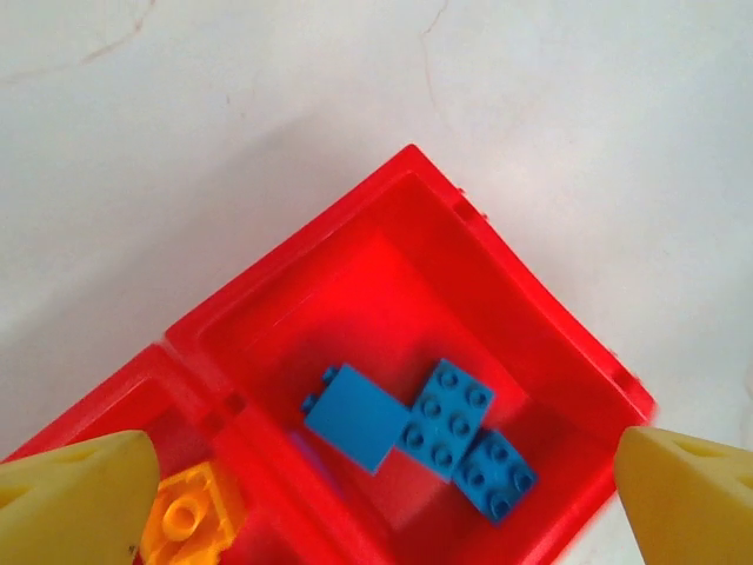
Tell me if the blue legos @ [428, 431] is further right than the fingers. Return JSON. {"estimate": true}
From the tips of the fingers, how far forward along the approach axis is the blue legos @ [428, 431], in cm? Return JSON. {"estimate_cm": 9.7}
